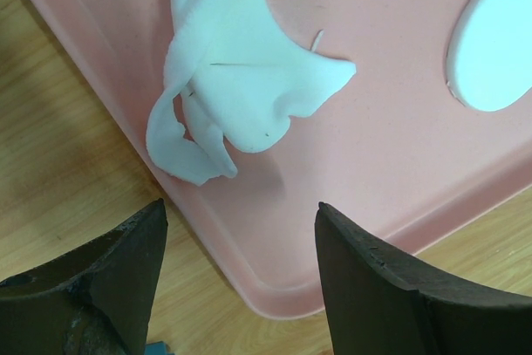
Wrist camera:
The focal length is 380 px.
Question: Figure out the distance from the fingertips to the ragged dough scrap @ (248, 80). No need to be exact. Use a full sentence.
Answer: The gap between the jaw tips and the ragged dough scrap @ (248, 80) is about 2 inches.

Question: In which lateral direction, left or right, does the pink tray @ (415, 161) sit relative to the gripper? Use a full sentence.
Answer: With the gripper as reference, the pink tray sits to the right.

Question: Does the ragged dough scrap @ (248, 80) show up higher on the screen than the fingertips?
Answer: Yes.

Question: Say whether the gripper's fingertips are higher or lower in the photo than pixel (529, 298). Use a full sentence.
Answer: In the photo, the gripper's fingertips appear higher than pixel (529, 298).

